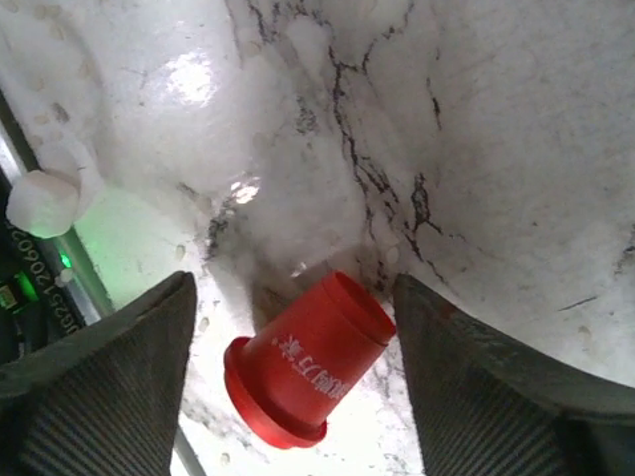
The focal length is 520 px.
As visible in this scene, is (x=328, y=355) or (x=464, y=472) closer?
(x=464, y=472)

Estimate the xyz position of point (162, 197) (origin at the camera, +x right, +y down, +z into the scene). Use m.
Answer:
(-0.047, -0.012, 0.155)

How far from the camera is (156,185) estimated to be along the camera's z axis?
15.4 cm

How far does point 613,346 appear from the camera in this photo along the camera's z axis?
14.6 cm

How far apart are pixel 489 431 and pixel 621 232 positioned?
0.084 m

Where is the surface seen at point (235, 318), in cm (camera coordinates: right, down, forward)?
(-2.6, 2.5, 16.4)

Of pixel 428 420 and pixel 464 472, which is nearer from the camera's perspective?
pixel 464 472

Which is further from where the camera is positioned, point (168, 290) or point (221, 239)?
point (221, 239)

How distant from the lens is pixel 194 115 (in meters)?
0.145

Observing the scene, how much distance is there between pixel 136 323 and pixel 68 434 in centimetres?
3.6

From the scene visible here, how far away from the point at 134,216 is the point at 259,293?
0.149 feet

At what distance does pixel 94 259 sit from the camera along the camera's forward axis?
16.6 centimetres

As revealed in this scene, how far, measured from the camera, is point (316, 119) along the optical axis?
14.0 cm

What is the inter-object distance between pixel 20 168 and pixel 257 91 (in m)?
0.082

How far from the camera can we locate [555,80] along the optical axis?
127 millimetres

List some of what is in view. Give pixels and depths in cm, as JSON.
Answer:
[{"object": "worktop", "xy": [513, 60], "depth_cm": 12.7}]

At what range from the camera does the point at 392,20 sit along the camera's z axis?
0.423 ft

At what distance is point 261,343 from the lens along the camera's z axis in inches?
5.31
